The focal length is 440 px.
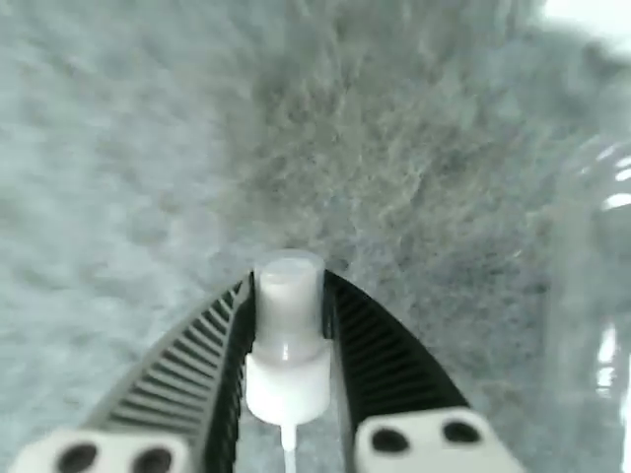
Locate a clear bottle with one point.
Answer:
(592, 286)

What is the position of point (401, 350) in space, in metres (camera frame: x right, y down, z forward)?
(0.019, 0.024, 0.099)

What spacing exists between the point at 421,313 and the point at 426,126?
6.0cm

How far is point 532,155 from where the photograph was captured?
129 millimetres

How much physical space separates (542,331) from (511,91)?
0.255 ft

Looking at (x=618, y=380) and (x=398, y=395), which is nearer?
(x=398, y=395)

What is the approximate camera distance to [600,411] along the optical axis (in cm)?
15.6

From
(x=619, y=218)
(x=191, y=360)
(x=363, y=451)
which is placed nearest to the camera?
(x=363, y=451)

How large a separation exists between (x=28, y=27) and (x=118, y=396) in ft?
0.337

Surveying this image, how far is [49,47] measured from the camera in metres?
0.122

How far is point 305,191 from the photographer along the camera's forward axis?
0.133 m

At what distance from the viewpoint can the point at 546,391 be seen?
0.503ft

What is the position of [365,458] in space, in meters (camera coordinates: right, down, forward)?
(0.008, 0.034, 0.070)

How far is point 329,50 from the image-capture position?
12.1 centimetres

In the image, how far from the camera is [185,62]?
0.123m

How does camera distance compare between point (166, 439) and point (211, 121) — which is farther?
point (211, 121)

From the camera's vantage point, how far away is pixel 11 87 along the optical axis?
12.6cm

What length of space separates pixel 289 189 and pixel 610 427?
14.2cm
